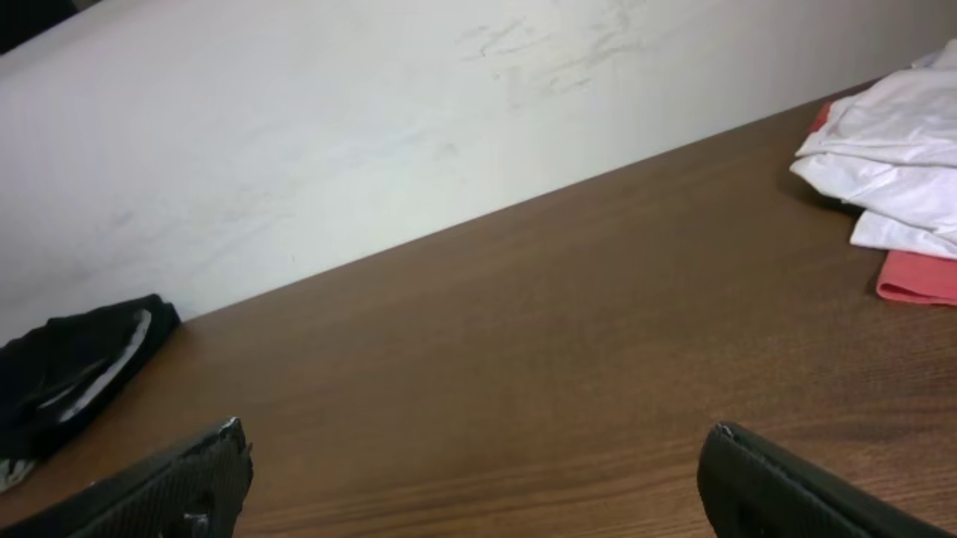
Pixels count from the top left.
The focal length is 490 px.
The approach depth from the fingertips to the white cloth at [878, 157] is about 11.5 inches.
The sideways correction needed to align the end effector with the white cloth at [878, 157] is 11.8 inches to the right.
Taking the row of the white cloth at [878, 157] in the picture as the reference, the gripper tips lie below it.
